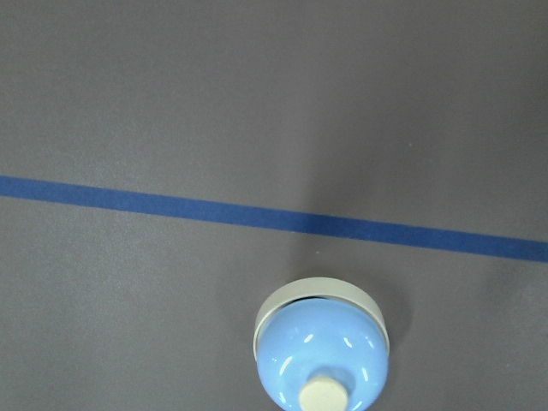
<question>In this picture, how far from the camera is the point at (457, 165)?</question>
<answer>around 16.3 centimetres</answer>
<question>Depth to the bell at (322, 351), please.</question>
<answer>around 15.7 centimetres</answer>
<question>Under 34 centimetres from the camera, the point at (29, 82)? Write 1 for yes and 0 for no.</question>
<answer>1</answer>
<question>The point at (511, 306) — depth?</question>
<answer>around 18.3 centimetres</answer>
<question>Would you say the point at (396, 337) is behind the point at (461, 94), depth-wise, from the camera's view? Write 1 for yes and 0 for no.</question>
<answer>1</answer>
